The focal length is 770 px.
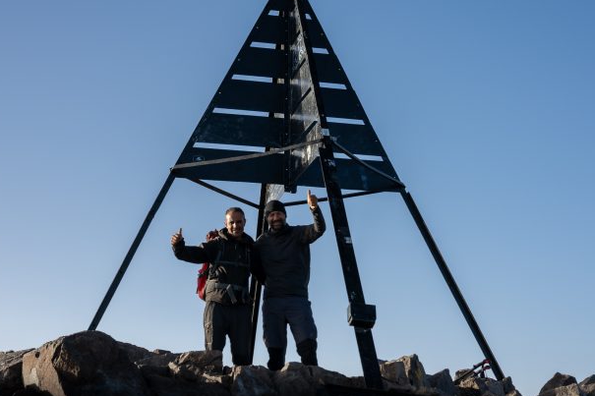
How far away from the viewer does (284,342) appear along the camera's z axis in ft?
28.3

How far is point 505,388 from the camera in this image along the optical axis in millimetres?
9076

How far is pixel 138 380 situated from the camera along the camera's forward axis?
5937 mm

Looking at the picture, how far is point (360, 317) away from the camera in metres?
7.55

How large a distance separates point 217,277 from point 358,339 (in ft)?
6.48

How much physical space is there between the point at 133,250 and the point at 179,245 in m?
1.32

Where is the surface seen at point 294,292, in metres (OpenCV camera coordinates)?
(-0.03, 1.06, 8.65)

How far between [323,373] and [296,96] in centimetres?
481

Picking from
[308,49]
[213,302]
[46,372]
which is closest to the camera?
[46,372]

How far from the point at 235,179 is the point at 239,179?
0.06 metres

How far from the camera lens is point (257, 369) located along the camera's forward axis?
6.54 m

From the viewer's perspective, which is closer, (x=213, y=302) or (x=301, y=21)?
(x=213, y=302)

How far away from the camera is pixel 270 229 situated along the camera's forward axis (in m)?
9.03

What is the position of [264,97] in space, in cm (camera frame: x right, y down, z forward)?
(-48, -144, 1099)

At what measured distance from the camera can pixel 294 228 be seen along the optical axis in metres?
8.89

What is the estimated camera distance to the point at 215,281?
867 centimetres

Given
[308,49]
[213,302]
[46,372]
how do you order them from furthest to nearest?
[308,49] > [213,302] > [46,372]

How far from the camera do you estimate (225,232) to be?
8910mm

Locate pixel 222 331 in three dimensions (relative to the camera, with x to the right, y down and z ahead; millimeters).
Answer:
(-833, 1490, 8552)

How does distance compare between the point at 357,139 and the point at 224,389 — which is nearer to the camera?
the point at 224,389

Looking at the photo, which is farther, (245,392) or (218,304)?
(218,304)

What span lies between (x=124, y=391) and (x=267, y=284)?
10.6 feet

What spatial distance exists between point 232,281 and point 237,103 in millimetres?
3130
